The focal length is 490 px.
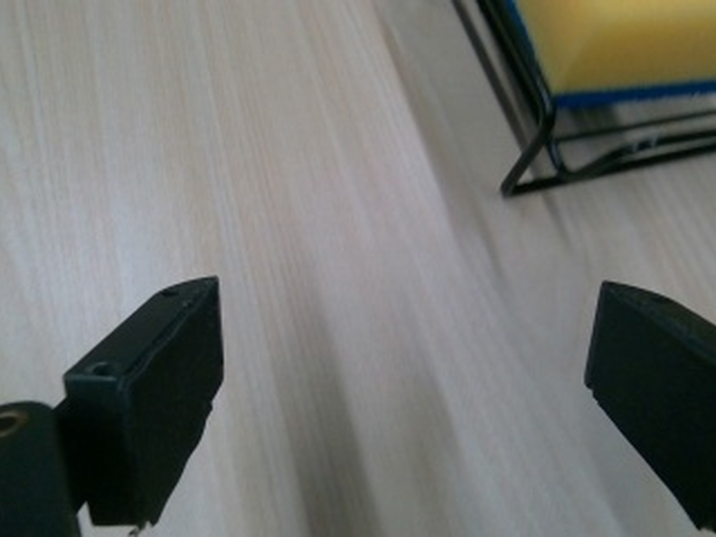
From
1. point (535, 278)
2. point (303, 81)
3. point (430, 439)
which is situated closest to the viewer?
point (430, 439)

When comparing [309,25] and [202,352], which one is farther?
[309,25]

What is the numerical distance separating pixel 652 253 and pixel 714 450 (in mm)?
124

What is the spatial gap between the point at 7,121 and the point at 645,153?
9.27 inches

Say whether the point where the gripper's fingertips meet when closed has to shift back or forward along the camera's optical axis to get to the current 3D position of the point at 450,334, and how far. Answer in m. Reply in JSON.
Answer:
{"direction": "forward", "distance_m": 0.042}

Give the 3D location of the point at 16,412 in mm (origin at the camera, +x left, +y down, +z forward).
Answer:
(44, 19, 62)

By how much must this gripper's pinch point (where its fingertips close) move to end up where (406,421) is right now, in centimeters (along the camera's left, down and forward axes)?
(-0.6, 3.9, 3.1)

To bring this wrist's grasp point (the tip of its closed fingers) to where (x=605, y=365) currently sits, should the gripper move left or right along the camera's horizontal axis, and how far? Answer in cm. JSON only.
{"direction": "right", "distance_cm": 3.5}

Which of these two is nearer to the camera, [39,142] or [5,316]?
[5,316]

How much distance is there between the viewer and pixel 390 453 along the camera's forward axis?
0.460ft

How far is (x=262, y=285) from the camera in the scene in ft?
0.510

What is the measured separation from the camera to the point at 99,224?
0.159 m

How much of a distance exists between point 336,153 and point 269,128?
26 millimetres

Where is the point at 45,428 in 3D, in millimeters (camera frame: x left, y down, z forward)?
(38, 20, 59)

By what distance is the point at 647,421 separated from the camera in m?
0.077

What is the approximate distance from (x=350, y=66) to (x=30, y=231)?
0.128m

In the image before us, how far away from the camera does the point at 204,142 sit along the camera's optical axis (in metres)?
0.174

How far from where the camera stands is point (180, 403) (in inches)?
2.92

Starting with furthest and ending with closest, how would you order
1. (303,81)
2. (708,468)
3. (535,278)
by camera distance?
(303,81) → (535,278) → (708,468)

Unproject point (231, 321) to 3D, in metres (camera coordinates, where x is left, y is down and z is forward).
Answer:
(0.039, 0.016, 0.151)

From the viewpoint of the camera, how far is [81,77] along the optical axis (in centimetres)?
17.9

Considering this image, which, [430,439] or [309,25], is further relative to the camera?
[309,25]

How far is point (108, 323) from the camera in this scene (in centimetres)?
14.7

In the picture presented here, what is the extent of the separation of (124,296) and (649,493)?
16.8cm

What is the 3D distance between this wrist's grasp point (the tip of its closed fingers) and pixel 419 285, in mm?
49

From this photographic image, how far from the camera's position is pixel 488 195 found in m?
0.175

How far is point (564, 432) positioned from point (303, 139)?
131 millimetres
